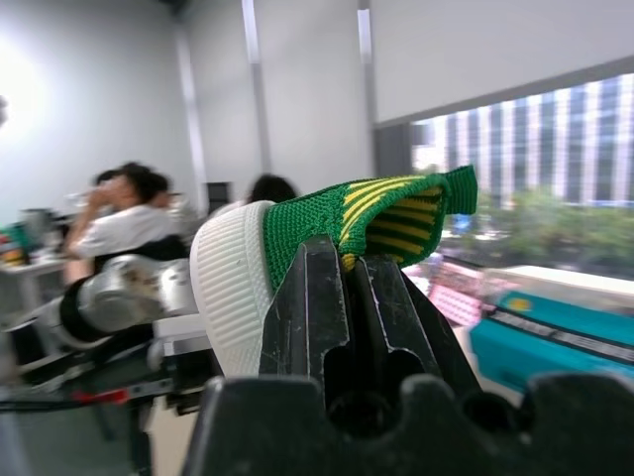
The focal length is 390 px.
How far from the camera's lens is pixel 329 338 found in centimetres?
6.2

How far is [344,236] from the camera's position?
0.313 feet

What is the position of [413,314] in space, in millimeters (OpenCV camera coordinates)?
(18, 13, 68)

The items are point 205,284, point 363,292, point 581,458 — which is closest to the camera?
point 581,458

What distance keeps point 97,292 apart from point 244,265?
0.874 ft

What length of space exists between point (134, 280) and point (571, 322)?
1.841ft

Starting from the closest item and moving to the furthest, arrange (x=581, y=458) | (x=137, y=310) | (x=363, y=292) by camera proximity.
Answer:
1. (x=581, y=458)
2. (x=363, y=292)
3. (x=137, y=310)

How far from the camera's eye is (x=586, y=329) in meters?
0.519

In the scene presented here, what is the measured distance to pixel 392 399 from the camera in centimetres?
6.4

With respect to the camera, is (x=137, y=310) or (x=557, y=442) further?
(x=137, y=310)

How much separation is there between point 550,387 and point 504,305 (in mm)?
641

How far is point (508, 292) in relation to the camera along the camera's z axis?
0.647 meters

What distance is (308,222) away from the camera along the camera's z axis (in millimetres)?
115

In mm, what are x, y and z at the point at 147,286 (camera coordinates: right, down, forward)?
(-142, 42, 336)

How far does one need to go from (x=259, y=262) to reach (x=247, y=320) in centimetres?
1.8

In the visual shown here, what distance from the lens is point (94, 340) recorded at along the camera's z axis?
13.55 inches

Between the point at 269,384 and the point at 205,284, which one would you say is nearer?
the point at 269,384

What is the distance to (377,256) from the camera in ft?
0.273

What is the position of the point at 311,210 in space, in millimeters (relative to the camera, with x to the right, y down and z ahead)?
(0, -8, 117)

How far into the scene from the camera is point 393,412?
6.1cm

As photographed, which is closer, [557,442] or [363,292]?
[557,442]

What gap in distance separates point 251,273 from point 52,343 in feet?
1.045

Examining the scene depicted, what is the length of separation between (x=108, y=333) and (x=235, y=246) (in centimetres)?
28.5
